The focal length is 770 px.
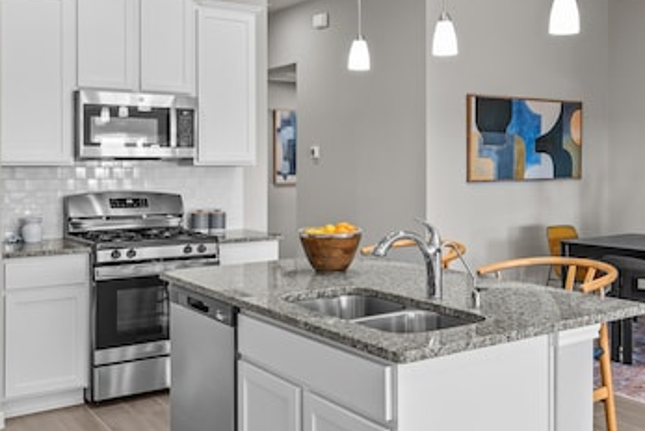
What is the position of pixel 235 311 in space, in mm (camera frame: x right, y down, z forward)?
(-296, 326, 2682)

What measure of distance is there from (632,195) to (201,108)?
167 inches

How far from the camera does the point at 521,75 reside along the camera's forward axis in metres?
6.41

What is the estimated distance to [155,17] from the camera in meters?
4.48

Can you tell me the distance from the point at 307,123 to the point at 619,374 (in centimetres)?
370

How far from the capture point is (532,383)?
2202 mm

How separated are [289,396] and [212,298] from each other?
582 mm

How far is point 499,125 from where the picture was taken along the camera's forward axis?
6.25 metres

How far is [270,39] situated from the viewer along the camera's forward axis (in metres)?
7.84

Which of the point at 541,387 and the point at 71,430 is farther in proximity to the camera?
the point at 71,430

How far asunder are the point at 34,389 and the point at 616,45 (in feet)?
18.6

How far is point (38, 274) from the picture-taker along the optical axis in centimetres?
407

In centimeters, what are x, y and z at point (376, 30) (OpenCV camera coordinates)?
(45, -154, 633)

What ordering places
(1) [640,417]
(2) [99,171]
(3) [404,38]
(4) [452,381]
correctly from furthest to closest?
1. (3) [404,38]
2. (2) [99,171]
3. (1) [640,417]
4. (4) [452,381]

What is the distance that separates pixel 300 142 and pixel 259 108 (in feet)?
7.50

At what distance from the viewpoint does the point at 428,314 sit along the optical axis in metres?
2.43

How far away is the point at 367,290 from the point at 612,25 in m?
5.40

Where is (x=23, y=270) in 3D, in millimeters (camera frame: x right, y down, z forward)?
(-1508, 273, 4021)

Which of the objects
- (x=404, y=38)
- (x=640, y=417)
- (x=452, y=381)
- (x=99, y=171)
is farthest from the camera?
(x=404, y=38)

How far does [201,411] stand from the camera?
297cm

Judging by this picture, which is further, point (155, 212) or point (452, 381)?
point (155, 212)

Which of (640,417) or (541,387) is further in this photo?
(640,417)

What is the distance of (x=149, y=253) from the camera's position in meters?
4.23
